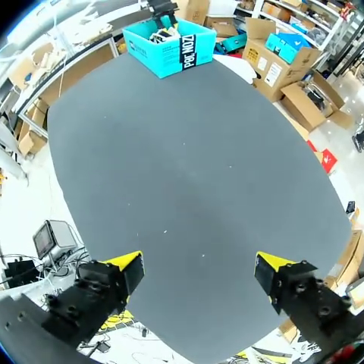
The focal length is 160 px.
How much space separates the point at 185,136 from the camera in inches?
15.48

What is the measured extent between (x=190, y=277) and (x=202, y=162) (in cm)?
26.9

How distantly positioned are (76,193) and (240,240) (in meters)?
0.437

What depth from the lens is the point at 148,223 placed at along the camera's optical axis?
34.1 centimetres

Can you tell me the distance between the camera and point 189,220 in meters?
0.339

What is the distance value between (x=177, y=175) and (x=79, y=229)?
29.5 cm

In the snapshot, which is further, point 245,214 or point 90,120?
point 90,120

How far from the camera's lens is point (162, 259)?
31.9 centimetres

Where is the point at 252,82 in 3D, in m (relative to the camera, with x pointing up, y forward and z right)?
(1.022, 1.257, 0.675)

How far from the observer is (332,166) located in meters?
0.901

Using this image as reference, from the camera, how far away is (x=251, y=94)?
0.433 meters

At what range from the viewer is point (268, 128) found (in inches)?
15.56

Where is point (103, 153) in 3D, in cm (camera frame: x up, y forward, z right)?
(8.0, 39.5, -21.5)

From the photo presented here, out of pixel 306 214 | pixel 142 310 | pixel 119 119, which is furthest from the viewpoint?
pixel 119 119

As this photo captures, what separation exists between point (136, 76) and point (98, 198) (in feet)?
1.461

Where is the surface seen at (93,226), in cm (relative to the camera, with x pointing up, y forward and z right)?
(-10.5, 34.5, -22.4)

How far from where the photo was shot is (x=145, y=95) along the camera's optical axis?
44.2cm

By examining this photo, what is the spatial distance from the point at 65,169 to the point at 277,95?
1732 millimetres

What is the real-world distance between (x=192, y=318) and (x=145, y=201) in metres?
0.307

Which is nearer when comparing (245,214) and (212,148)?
(245,214)

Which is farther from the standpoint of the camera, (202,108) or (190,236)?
(202,108)

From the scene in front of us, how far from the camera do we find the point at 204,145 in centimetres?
38.3

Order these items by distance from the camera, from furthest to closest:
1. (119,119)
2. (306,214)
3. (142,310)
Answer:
(119,119), (306,214), (142,310)
